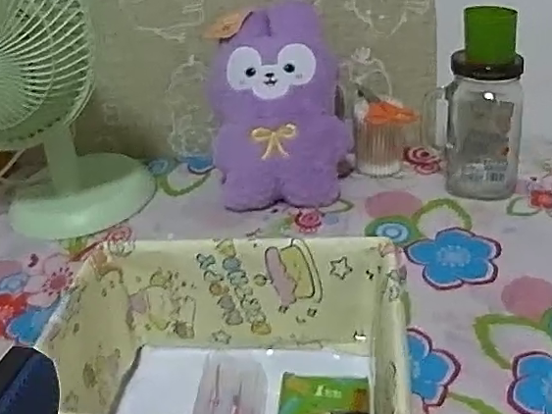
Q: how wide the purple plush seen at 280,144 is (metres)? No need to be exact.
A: 0.12 metres
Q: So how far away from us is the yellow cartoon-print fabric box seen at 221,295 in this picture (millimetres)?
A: 394 millimetres
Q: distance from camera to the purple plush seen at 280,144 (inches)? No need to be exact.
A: 23 inches
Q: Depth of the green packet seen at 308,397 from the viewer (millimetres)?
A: 342 millimetres
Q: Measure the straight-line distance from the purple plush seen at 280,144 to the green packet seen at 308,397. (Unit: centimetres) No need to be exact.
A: 30 centimetres
